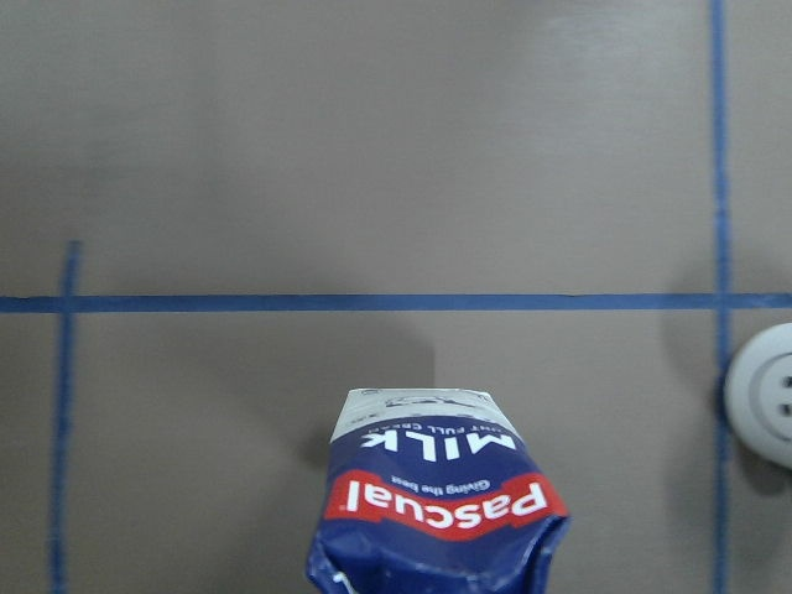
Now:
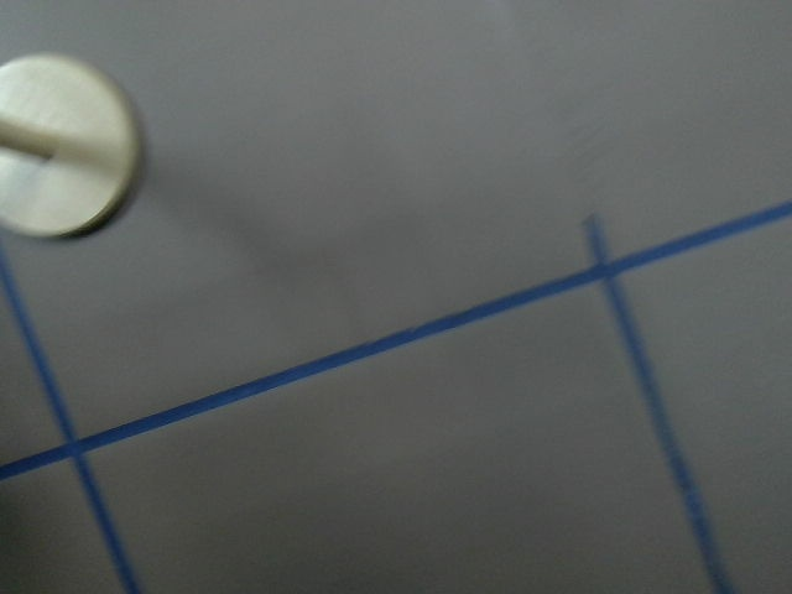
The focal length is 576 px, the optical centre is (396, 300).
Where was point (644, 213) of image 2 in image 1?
[125, 258]
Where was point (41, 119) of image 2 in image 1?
out of view
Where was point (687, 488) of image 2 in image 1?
[71, 577]
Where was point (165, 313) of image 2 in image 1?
out of view
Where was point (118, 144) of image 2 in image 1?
out of view
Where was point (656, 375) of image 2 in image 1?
[79, 438]
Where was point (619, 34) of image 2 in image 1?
[163, 66]
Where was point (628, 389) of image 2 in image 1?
[43, 443]
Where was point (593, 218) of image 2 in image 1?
[69, 245]
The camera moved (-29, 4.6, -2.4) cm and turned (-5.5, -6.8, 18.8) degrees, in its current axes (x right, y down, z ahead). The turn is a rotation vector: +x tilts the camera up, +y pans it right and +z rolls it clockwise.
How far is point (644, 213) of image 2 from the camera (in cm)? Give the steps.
Match in image 1: (125, 258)
Lens distortion: small
Without the rotation = (125, 258) rotated by (5.5, 6.8, -18.8) degrees = (195, 282)
Disparity in x = 195 − 644 = -449 px
Pixels from centre = 195 − 396 = -201 px
Depth = (focal length × move right − pixels from centre × move ahead) ÷ disparity = (576 × (-29) − (-201) × (-2.4)) ÷ (-449) = (-16704 − 482.4) ÷ (-449) = -17186.4 ÷ (-449) = 38.3 cm
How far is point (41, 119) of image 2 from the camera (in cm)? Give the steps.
Match in image 1: out of view, so can't triangulate
Depth ≈ 39.7 cm
